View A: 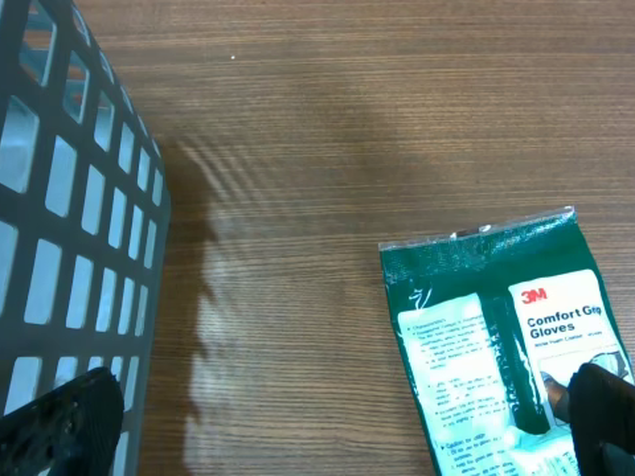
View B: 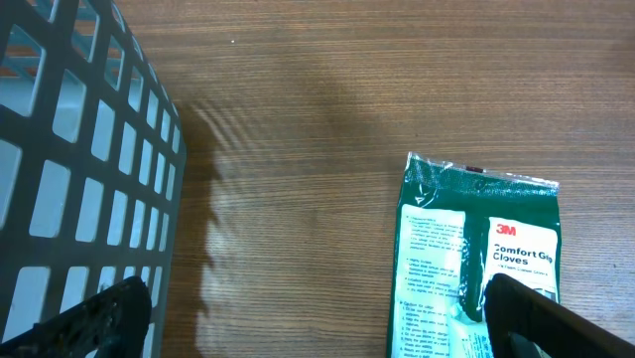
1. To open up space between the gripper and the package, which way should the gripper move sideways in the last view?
left
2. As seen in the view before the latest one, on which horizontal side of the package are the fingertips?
left
